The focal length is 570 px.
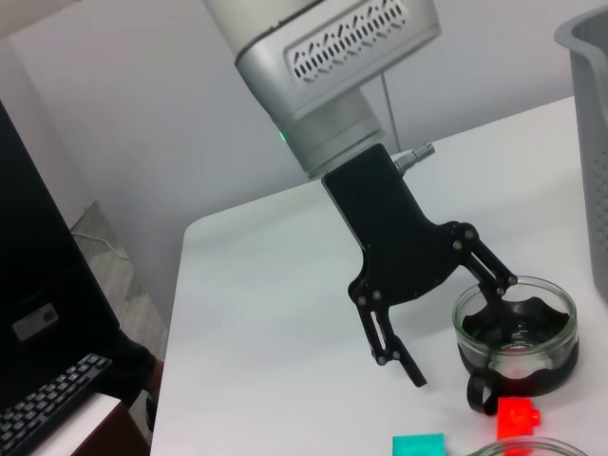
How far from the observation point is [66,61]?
2.142 ft

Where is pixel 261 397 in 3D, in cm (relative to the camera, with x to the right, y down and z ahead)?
(-3.7, 12.7, 43.9)

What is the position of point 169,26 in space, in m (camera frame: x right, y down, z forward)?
(-0.158, -0.229, 0.652)

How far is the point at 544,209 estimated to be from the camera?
0.534 m

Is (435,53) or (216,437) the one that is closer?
(216,437)

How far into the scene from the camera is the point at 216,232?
0.698 meters

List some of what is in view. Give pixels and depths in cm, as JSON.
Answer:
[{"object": "keyboard", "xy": [57, 409], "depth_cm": 80.8}]

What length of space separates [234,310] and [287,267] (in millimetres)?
71

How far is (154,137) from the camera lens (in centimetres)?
70.4

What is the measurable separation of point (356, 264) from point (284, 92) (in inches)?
10.66

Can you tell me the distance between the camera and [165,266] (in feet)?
2.583

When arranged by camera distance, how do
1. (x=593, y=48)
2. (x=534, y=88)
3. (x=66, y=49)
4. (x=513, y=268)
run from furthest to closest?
(x=534, y=88) > (x=66, y=49) > (x=513, y=268) > (x=593, y=48)

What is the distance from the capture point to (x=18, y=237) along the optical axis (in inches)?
25.57

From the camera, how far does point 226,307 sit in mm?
556

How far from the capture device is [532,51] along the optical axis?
2.386 ft

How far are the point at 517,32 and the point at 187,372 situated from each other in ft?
1.828

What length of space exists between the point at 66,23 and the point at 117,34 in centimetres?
5.3
